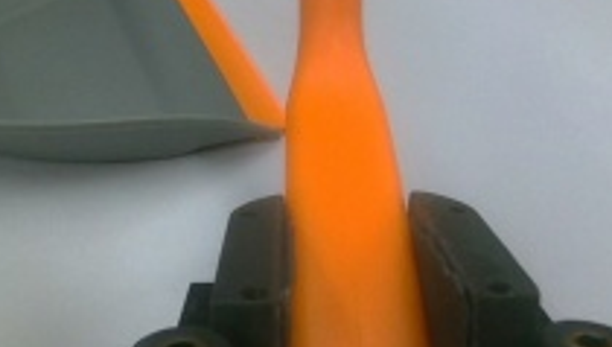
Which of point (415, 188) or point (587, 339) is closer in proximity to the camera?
point (587, 339)

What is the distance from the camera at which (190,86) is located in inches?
9.45

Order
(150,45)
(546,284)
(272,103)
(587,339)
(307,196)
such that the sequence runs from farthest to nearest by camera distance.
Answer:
(150,45) > (272,103) > (546,284) > (307,196) > (587,339)

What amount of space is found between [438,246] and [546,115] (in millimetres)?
172

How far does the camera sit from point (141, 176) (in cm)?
21.3

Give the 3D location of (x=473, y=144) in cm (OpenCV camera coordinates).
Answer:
(6.0, -1.0, 22.9)

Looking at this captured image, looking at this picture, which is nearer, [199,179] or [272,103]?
[199,179]

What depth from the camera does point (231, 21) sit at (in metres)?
0.282

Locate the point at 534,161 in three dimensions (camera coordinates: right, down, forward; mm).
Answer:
(79, -4, 222)

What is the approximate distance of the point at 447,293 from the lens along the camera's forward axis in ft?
0.260

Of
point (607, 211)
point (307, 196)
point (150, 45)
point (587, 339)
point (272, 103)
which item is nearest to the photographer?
point (587, 339)

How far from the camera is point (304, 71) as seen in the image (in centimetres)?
11.4

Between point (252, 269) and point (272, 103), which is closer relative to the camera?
point (252, 269)

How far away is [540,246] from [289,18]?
15.0 centimetres

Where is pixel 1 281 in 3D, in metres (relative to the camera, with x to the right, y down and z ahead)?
(-0.090, 0.032, 0.182)

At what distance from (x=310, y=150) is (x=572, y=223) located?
0.136 meters

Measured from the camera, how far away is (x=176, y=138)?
0.210 m

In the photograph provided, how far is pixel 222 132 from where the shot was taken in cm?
21.4

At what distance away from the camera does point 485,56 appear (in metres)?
0.266

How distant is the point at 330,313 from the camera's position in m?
0.084

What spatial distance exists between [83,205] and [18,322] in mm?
45

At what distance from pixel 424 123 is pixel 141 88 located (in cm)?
10.7

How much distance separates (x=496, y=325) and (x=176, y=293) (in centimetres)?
12.5
